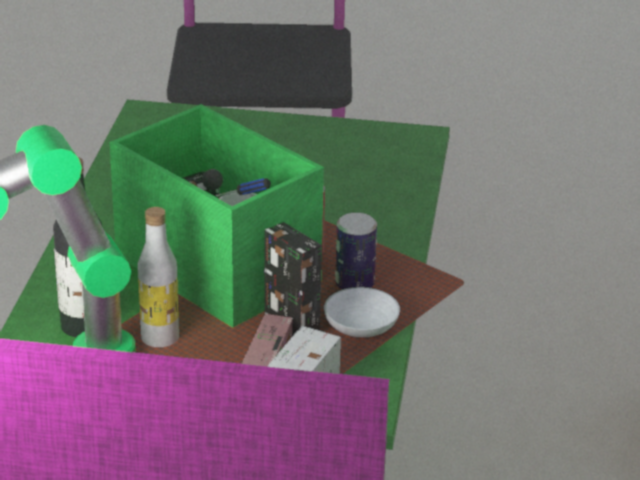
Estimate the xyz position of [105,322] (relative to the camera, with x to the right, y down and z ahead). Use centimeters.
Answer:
(-32.6, 12.5, 258.4)

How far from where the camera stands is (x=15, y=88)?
5.013 metres

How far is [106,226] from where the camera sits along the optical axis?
117.97 inches

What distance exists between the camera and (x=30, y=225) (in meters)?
4.358

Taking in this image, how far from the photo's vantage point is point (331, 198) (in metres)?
3.093

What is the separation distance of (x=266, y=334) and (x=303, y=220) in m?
0.216

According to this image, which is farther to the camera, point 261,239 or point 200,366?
point 261,239

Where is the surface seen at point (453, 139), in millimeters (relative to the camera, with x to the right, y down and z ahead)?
(376, -283, 4792)

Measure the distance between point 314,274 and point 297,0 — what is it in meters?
3.056

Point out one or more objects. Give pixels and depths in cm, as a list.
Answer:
- box (293,276): 265.4 cm
- bowl (361,311): 277.5 cm

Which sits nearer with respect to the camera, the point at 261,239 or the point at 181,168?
the point at 261,239

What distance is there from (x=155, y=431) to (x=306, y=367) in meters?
0.352

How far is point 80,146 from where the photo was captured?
4.719 metres

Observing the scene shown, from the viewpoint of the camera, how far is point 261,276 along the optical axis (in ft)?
8.983

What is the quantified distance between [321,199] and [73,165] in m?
0.506

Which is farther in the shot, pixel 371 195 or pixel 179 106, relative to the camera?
pixel 179 106

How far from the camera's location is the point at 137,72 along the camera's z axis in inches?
201.47

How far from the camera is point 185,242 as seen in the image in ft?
9.011
